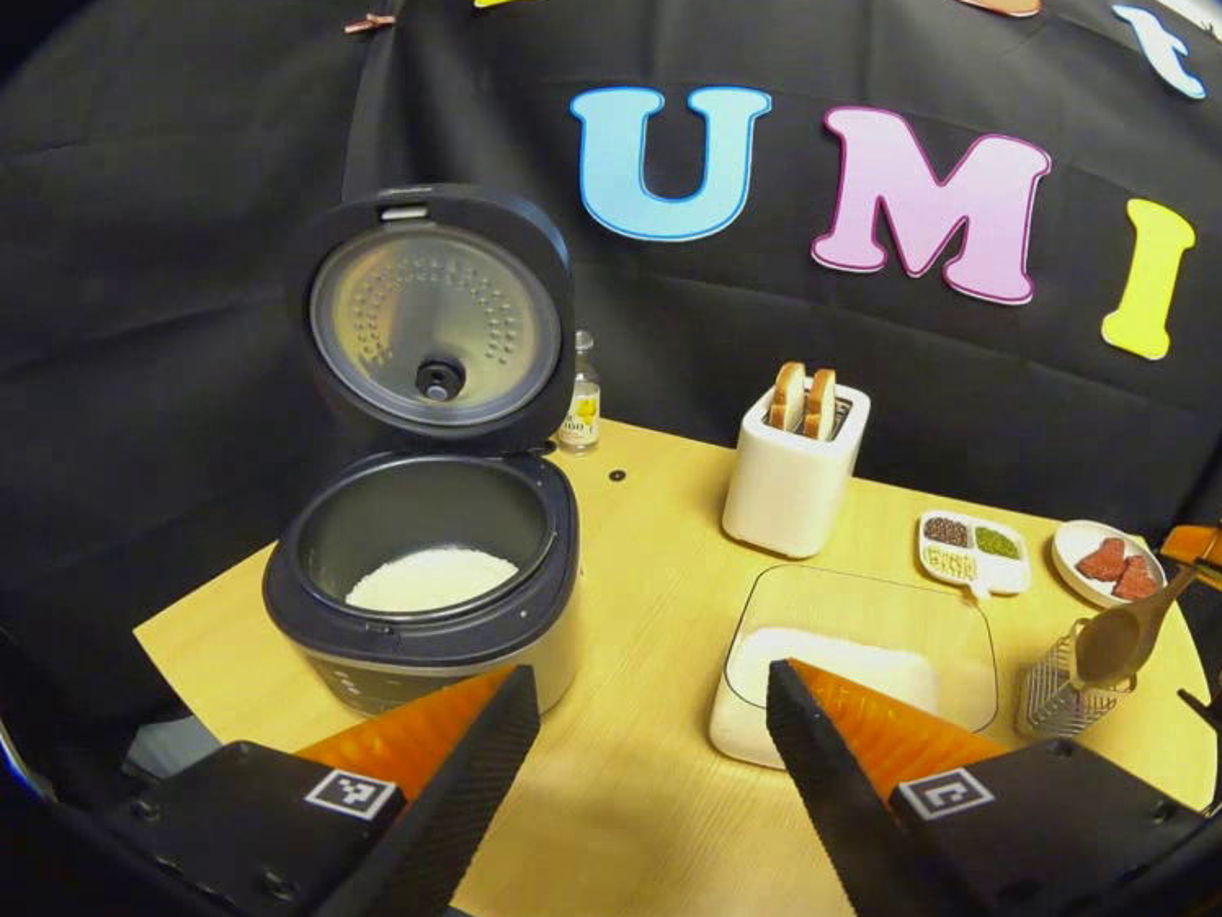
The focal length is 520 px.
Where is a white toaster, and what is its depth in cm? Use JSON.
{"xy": [796, 471], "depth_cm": 53.5}
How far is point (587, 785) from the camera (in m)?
0.31
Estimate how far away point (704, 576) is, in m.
0.56
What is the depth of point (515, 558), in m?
0.47
